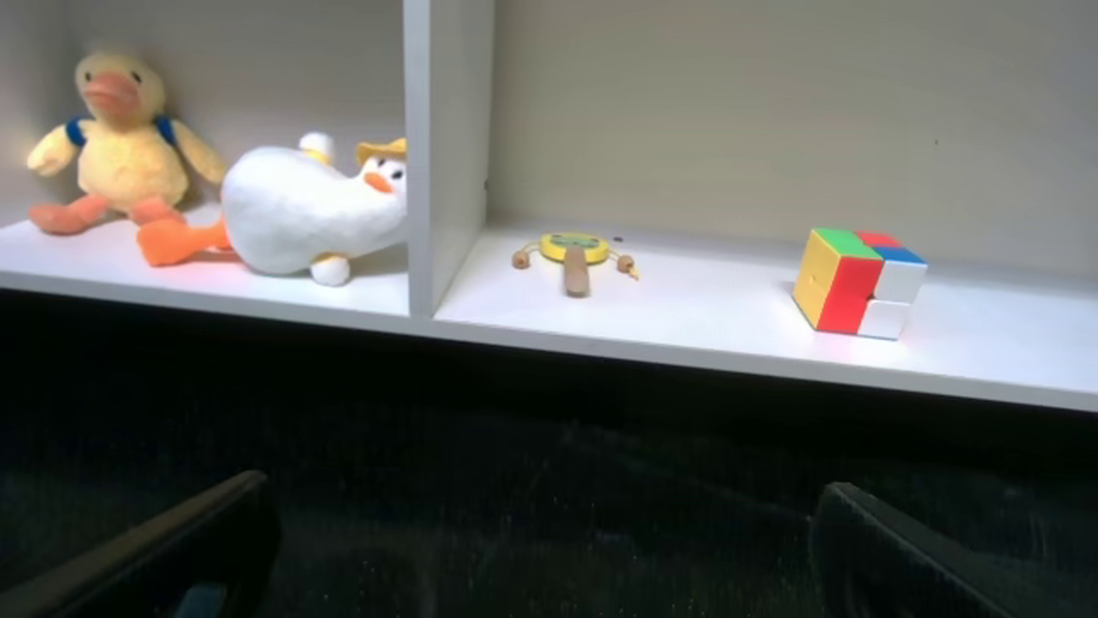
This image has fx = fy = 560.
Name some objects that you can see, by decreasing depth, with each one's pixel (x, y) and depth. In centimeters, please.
- yellow rattle drum: [577, 251], 40.0 cm
- yellow duck plush toy: [129, 151], 38.8 cm
- colorful puzzle cube: [865, 284], 32.2 cm
- white duck plush toy: [287, 212], 31.4 cm

